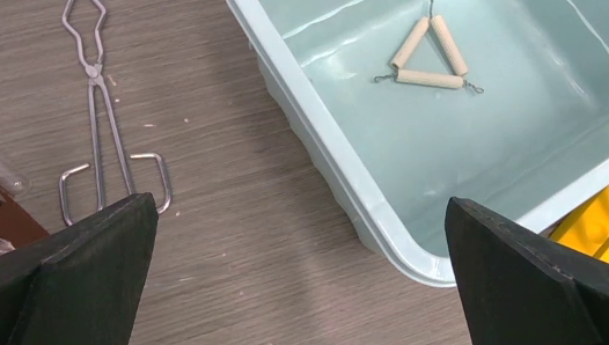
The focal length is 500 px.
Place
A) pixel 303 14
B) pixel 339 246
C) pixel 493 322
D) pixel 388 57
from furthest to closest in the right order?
pixel 388 57 → pixel 339 246 → pixel 303 14 → pixel 493 322

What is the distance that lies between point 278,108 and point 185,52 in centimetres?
8.8

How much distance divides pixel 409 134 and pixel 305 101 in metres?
0.174

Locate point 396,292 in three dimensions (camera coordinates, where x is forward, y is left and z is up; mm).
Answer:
(374, -68, -88)

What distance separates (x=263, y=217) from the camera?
37.7 centimetres

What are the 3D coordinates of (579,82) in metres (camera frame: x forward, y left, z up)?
(0.423, -0.237, 0.078)

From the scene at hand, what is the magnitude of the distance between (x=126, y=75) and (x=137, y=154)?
6.6 cm

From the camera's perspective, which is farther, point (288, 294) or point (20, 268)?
point (288, 294)

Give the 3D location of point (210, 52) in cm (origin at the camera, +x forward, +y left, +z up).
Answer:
(40.3, 7.7, 9.8)

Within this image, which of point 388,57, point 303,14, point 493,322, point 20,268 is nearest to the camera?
point 20,268

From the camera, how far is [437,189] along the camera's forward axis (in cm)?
39.1

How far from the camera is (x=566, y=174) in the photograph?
0.278m

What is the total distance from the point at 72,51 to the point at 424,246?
307 mm

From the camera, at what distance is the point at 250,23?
25.3cm

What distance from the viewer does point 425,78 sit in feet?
1.319

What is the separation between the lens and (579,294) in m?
0.079

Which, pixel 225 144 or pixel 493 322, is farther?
pixel 225 144

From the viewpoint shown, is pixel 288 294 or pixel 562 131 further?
pixel 562 131

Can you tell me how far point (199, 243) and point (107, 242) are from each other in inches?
10.15

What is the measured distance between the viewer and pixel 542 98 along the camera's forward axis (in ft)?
1.376

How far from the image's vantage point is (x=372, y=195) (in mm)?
238

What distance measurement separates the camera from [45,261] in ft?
0.304

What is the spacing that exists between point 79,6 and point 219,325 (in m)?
0.277
